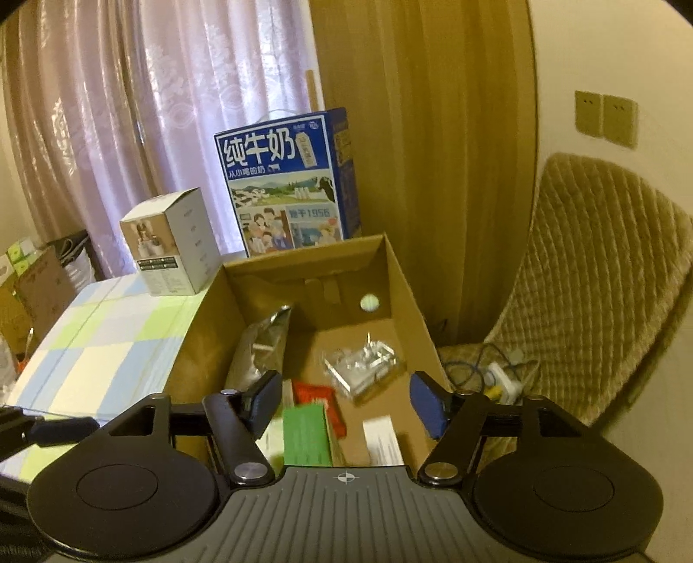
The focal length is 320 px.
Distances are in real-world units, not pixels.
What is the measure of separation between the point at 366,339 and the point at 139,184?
4.814ft

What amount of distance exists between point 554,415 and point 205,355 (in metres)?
0.306

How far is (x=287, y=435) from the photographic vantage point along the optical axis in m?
0.197

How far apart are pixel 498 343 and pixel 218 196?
4.433 feet

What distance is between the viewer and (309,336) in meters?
0.448

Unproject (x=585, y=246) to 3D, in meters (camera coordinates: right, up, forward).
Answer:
(0.452, 0.100, 0.481)

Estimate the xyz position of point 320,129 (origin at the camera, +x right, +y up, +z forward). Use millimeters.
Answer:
(-37, 258, 443)

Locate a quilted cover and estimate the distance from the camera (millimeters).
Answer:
(607,282), 428 millimeters

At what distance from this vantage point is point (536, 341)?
2.173 feet

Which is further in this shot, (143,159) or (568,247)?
(143,159)

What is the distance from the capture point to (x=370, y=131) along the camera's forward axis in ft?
1.948

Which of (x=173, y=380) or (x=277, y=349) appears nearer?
(x=173, y=380)

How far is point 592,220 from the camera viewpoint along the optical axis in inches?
17.79

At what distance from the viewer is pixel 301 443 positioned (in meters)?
0.191

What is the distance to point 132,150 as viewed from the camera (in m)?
1.176

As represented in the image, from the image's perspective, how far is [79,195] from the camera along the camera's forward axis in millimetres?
1242

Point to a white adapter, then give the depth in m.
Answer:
[502,381], 0.657 m

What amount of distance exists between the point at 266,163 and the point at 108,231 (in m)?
1.436

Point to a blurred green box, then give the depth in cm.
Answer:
(307, 433), 19.6 cm

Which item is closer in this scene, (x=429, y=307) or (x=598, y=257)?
(x=598, y=257)
